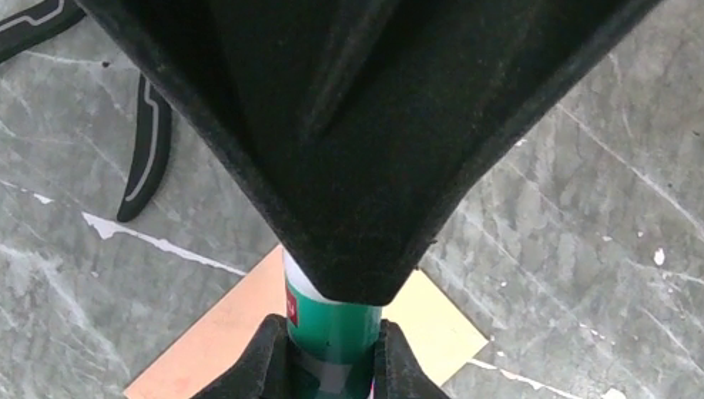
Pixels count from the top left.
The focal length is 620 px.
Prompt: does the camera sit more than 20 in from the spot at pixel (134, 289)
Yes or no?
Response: no

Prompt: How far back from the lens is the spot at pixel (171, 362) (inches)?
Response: 12.7 in

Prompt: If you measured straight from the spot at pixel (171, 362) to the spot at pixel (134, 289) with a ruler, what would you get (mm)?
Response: 45 mm

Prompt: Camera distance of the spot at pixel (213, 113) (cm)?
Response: 7.5 cm

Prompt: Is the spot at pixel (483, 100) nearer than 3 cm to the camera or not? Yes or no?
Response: no

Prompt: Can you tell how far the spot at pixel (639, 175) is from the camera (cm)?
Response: 32.1 cm

